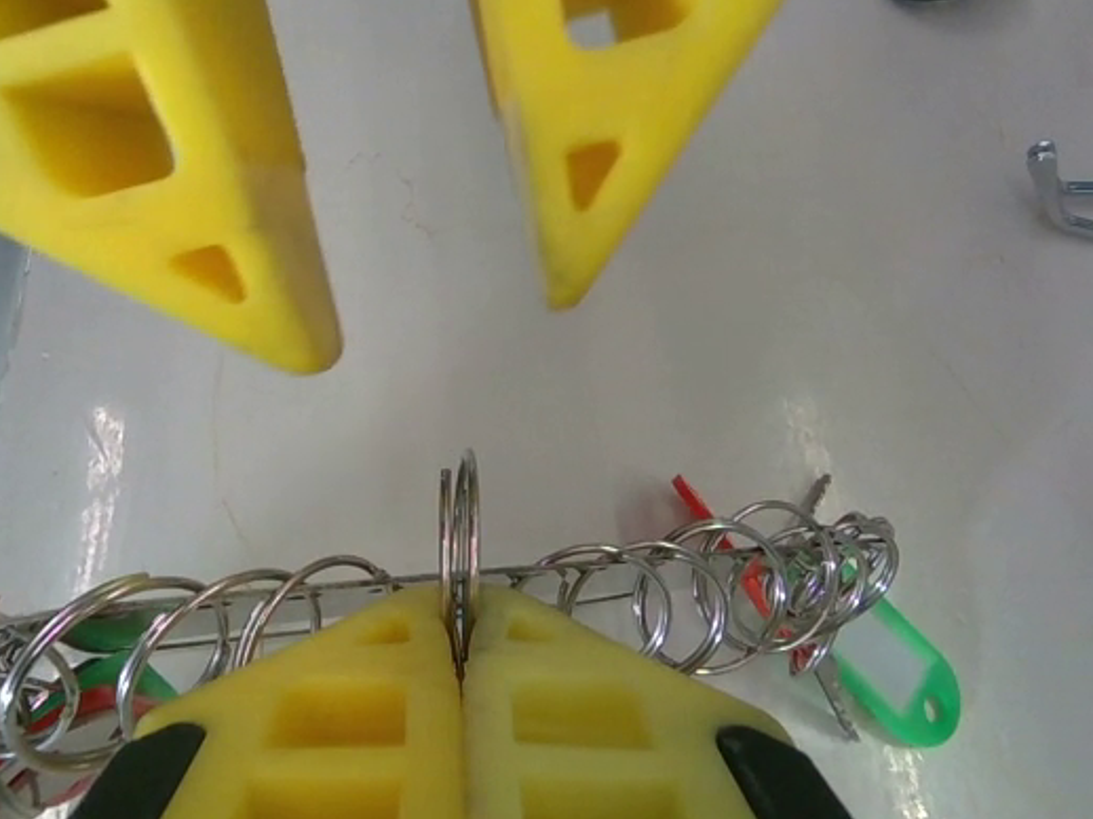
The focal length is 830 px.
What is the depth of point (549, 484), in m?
0.202
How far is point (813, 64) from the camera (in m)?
0.278
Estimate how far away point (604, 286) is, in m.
0.230
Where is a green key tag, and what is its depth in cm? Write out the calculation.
Pixel: (891, 693)
Edge pixels: (862, 710), (938, 650)
Span in the image = sqrt((938 - 862)^2 + (710 - 650)^2) = 97 px
Real span: about 2.1 cm
Distance = focal length * real span / span in the image = 830 * 2.1 / 97 = 18.0 cm
